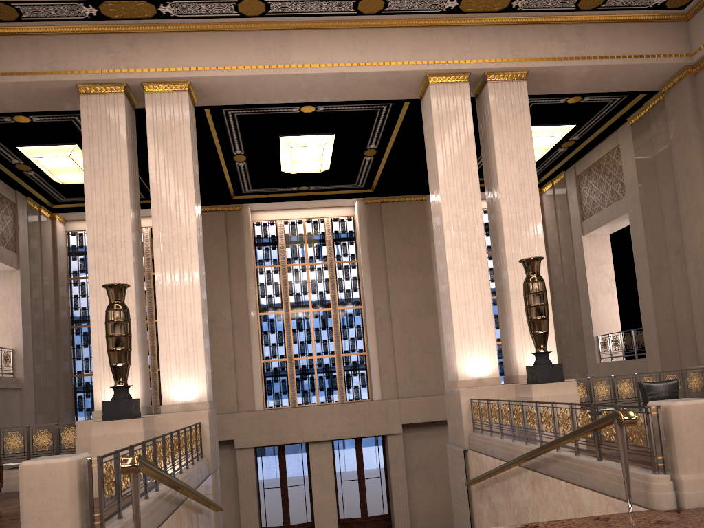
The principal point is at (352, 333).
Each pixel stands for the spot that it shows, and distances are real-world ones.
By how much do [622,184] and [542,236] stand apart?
4.65m

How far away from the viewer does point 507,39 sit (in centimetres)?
1044

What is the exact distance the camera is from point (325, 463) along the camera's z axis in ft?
52.8

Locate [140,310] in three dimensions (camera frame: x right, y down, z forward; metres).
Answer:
(-3.45, -0.38, 9.88)

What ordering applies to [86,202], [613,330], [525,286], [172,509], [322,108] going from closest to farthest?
[172,509], [525,286], [86,202], [322,108], [613,330]

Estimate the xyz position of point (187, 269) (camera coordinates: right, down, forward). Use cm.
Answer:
(-264, -103, 970)

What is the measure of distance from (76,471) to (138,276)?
614 centimetres

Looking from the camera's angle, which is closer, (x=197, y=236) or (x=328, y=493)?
(x=197, y=236)

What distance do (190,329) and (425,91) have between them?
582 cm

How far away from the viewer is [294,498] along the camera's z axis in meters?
16.2

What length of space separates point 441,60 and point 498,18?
4.13 ft

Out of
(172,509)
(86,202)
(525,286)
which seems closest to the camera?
(172,509)

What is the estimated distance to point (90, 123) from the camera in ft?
32.1

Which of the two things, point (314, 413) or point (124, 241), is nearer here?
point (124, 241)

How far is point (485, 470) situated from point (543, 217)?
35.7 feet

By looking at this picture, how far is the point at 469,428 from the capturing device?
961 cm

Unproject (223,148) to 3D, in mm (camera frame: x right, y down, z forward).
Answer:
(-2807, -4021, 13188)

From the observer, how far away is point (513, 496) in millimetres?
7642

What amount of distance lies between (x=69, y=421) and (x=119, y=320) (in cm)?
928

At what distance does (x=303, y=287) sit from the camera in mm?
17285

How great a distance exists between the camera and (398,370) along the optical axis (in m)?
16.7

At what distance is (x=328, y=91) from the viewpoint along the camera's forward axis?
35.2 ft
